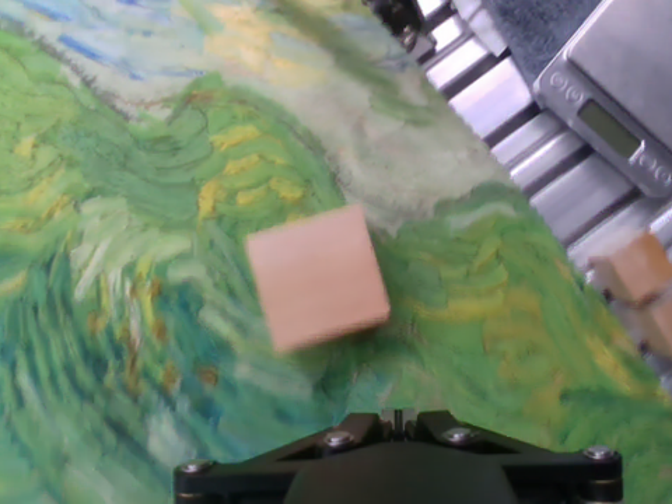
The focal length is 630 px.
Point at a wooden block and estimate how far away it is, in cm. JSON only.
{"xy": [314, 263], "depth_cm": 31.5}
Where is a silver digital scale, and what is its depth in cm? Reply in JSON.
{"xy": [655, 70], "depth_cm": 37.5}
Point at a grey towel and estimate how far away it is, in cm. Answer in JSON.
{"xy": [538, 23], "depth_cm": 38.2}
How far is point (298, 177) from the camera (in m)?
0.37
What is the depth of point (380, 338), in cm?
37.6
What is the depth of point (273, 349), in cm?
37.0
